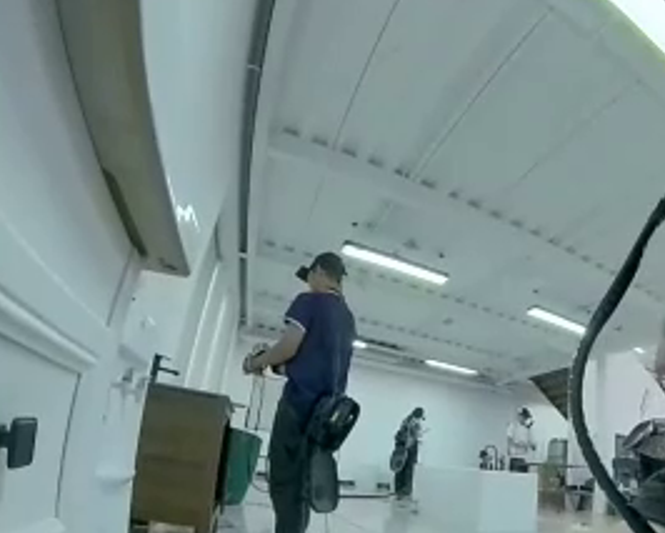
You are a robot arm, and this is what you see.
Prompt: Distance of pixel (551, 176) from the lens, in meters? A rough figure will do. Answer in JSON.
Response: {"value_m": 2.80}

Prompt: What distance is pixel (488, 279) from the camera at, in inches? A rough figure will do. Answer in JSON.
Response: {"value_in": 170}

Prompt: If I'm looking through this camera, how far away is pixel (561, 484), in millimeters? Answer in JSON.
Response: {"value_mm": 3887}

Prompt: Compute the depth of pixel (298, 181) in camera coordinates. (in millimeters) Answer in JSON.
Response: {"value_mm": 3650}

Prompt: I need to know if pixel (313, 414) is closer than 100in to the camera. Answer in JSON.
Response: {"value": true}

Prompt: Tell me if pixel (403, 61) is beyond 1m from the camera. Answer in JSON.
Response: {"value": true}

